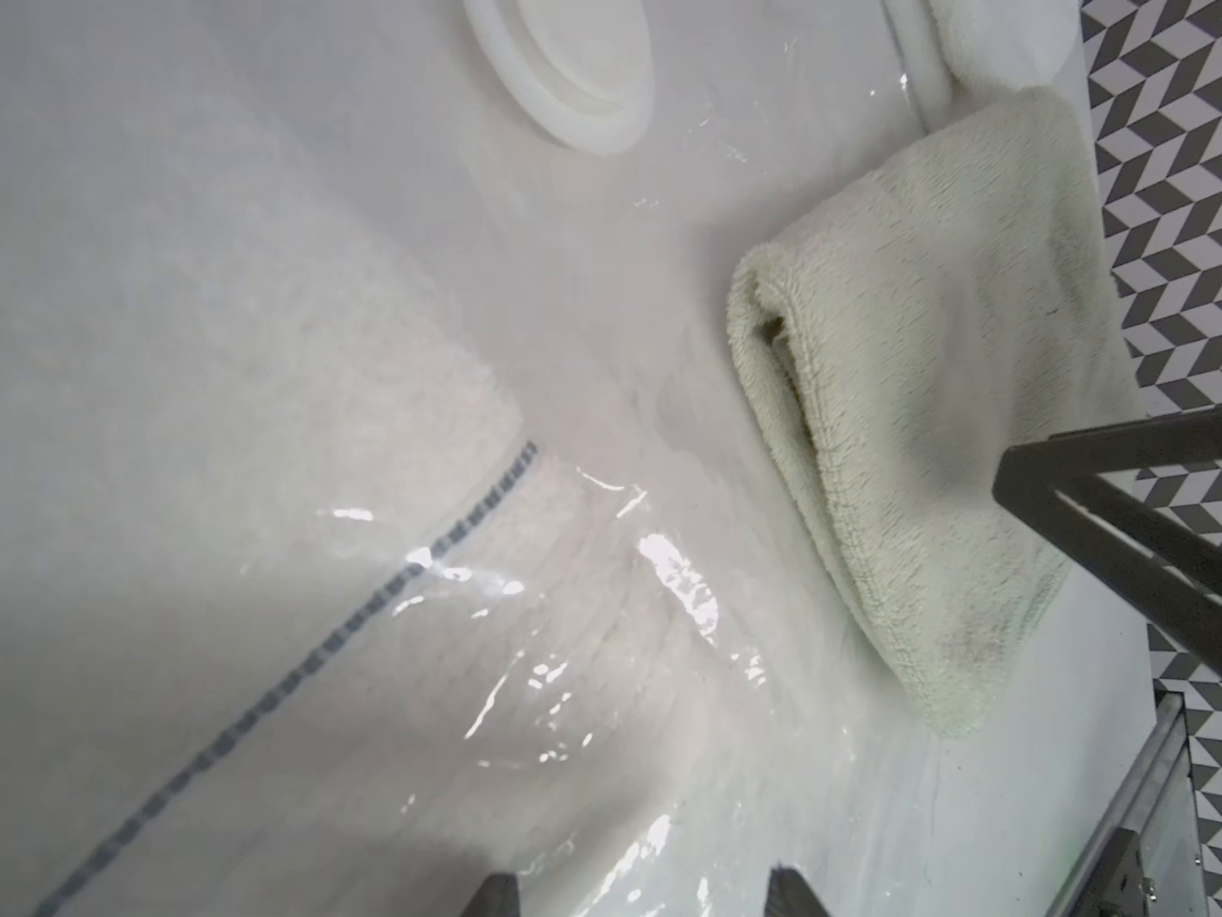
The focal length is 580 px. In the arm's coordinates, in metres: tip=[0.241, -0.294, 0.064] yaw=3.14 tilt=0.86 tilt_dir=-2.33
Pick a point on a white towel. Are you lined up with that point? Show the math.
White towel: at (274, 432)
Spot straight below the gripper: (482, 803)
Offset right in the image ≈ -0.048 m
Offset up in the image ≈ 0.061 m
Image right, in the arm's axes = (cos(yaw), sin(yaw)) = (cos(3.14), sin(3.14)) = (-1.000, 0.002)
Image up, in the arm's axes = (-sin(yaw), cos(yaw)) = (-0.002, -1.000)
Move = offset right * image right + offset up * image up = -0.048 * (-1.000, 0.002) + 0.061 * (-0.002, -1.000) = (0.048, -0.061) m
New position = tip + move = (0.241, -0.294) + (0.048, -0.061) = (0.289, -0.355) m
Distance to move = sqrt(0.048^2 + (-0.061)^2) = 0.078 m
Lined up (within 0.02 m)? 0.078 >= 0.02, so no
